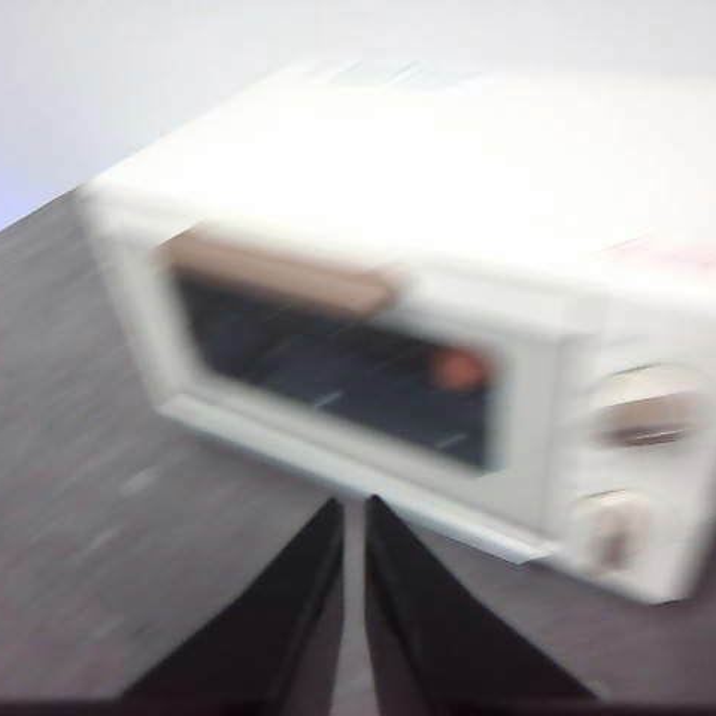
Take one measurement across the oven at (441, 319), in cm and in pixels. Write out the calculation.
Physical size ≈ 30.5 cm
Edge pixels: (428, 527), (457, 70)
Apparent size = √((457 - 428)² + (527 - 70)²) = 458 px
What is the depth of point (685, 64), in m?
0.559
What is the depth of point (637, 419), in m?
0.268
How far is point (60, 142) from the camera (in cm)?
98.9
